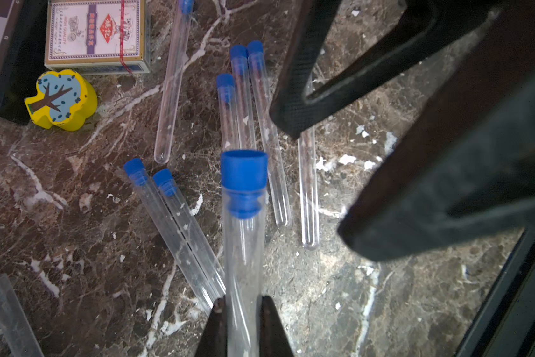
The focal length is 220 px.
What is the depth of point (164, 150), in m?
0.192
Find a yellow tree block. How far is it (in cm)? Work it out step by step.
Position in the image: (61, 99)
Endpoints: (46, 128), (79, 74)
Apparent size = √((79 - 46)² + (128 - 74)²) = 63 px
True size ≈ 5.7 cm
Depth = focal length × true size / apparent size = 220 × 5.7 / 63 = 19.9 cm
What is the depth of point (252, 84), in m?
0.204
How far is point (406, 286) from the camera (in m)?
0.187
